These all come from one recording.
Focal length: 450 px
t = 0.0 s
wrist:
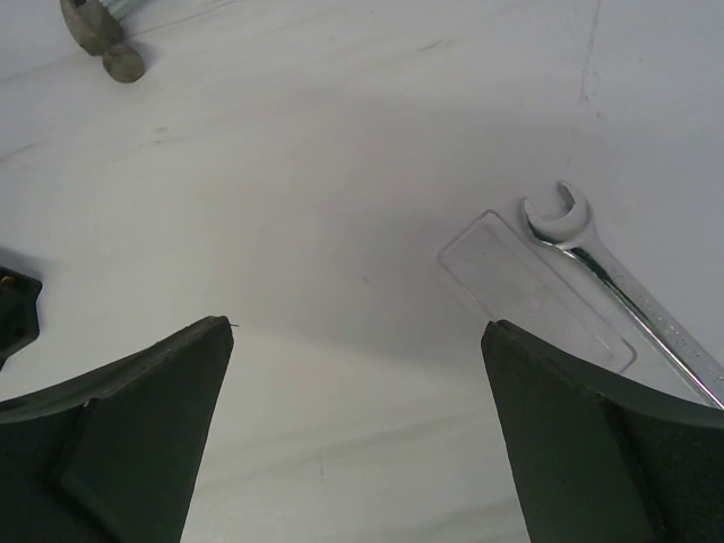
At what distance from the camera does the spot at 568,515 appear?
9.1 cm.

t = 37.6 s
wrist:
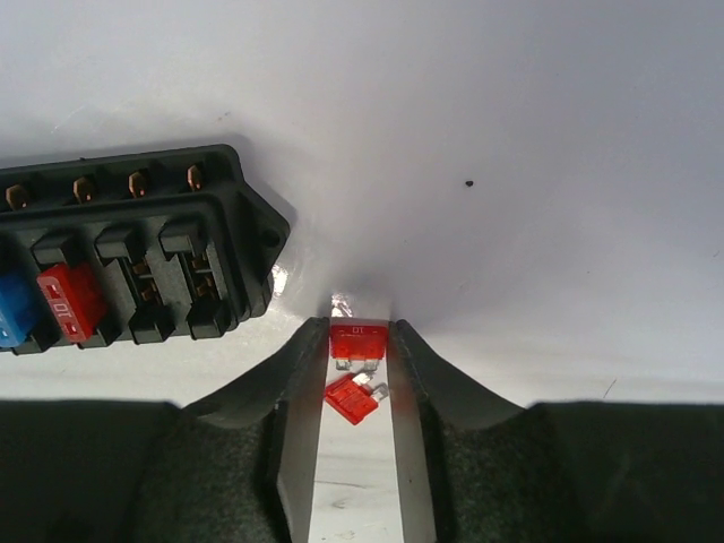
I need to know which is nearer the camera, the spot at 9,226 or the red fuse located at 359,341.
The spot at 9,226.

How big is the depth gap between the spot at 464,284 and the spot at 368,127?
2.4 cm.

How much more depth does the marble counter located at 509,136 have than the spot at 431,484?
6.0 cm.

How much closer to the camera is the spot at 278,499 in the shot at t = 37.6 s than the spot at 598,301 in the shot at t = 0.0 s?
15.2 cm.

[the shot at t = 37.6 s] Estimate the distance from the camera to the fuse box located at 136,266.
11.2 cm.

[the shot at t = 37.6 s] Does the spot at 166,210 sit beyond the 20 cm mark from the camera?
No.

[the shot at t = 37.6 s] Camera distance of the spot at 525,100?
11.7 cm.

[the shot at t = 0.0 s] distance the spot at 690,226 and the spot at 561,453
18.6 cm.

